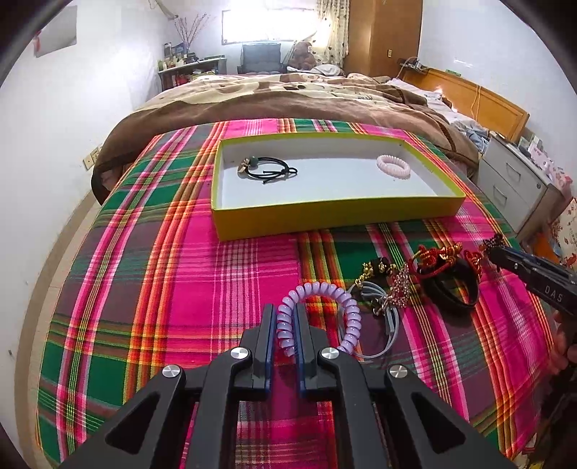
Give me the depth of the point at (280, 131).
13.4 inches

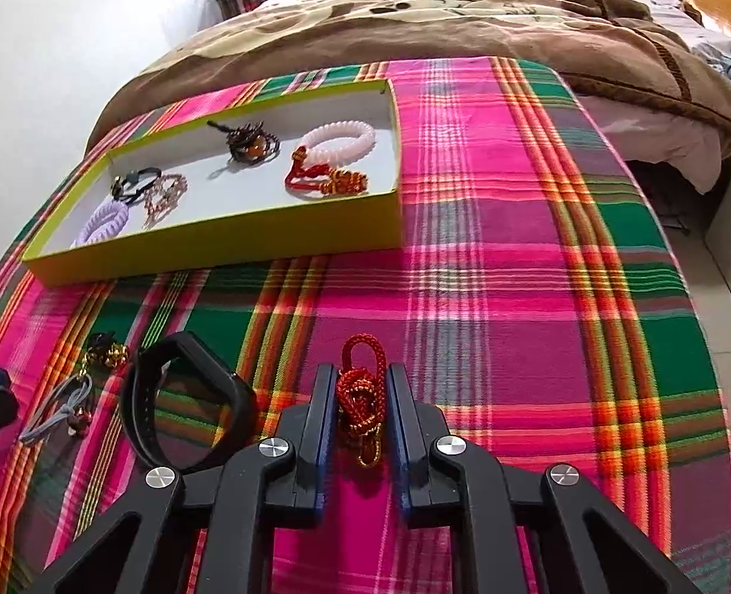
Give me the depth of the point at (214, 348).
6.1 inches

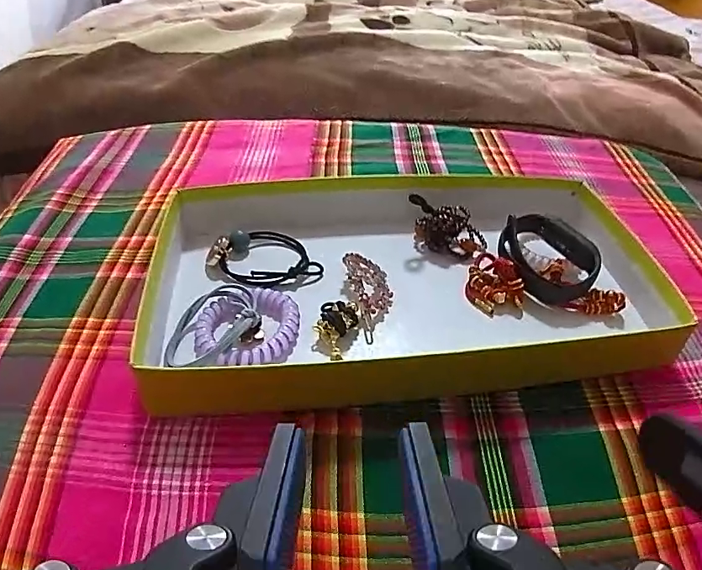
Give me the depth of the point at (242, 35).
34.5 inches

